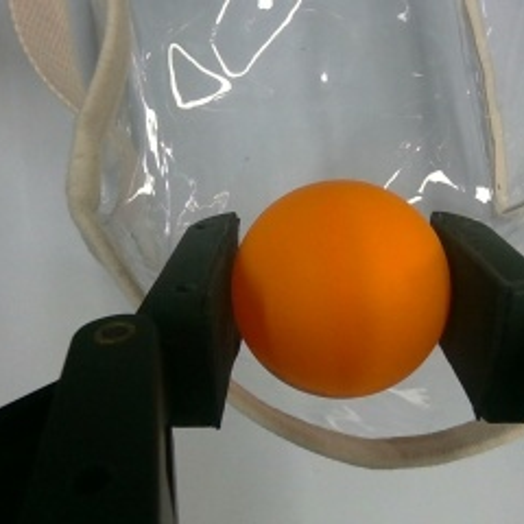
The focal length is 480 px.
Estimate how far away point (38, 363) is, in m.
0.304
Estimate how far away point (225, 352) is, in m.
0.088
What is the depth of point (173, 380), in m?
0.079
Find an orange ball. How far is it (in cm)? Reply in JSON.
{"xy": [341, 269], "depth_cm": 8.5}
